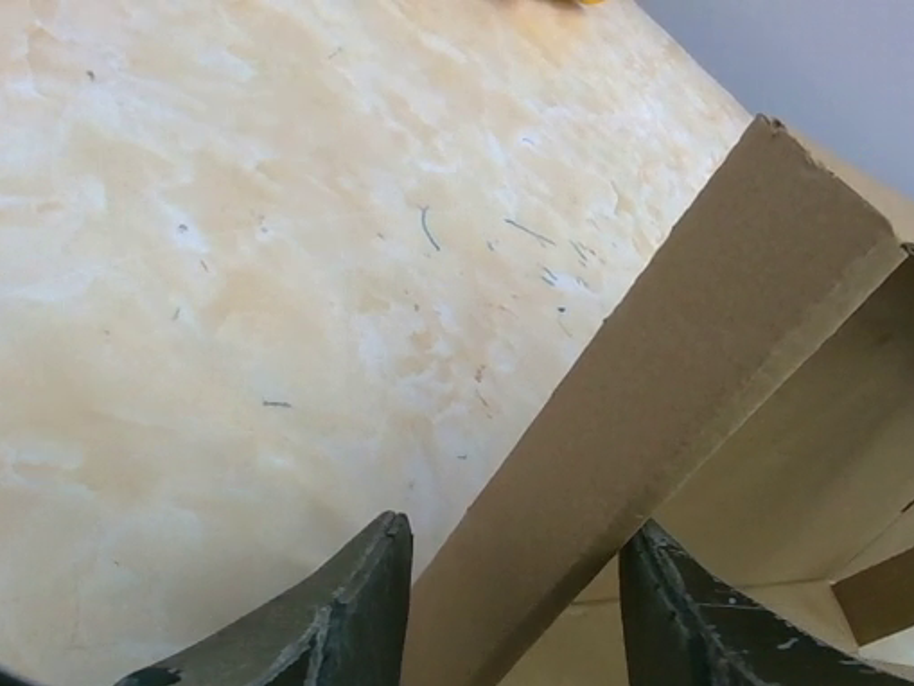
Q1. Which way is the box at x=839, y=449 from the gripper, left or right?
A1. right

Q2. if the hand moves 7 centimetres straight ahead, does it still fall short of the box
A2. nope

